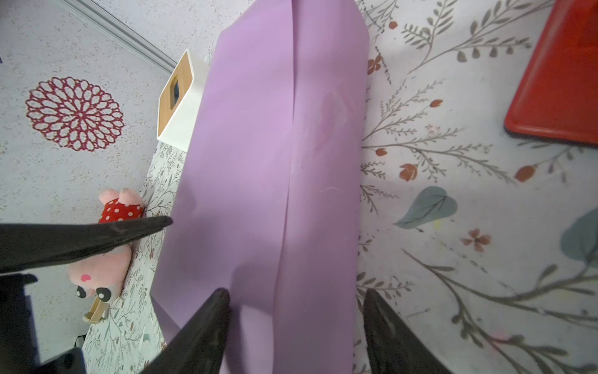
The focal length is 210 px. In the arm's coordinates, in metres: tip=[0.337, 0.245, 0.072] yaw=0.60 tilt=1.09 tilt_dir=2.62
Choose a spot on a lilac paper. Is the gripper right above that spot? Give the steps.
Lilac paper: pixel (264, 229)
Spot straight below the gripper: (297, 302)
Gap right in the picture ≈ 0.000 m
Gap up in the picture ≈ 0.027 m
Picture right, in the arm's axes = (cos(yaw), sin(yaw)) = (cos(0.60), sin(0.60)) = (0.825, 0.565)
Picture up, in the arm's axes = (-sin(yaw), cos(yaw)) = (-0.565, 0.825)
Move = gap right * picture right + gap up * picture up = 0.000 * (0.825, 0.565) + 0.027 * (-0.565, 0.825) = (-0.015, 0.022) m
Goal = tip + move = (0.337, 0.245) + (-0.015, 0.022) = (0.322, 0.267) m
Distance to move = sqrt((-0.015)^2 + 0.022^2) = 0.027 m
Lined up (within 0.02 m)? 0.027 >= 0.02, so no
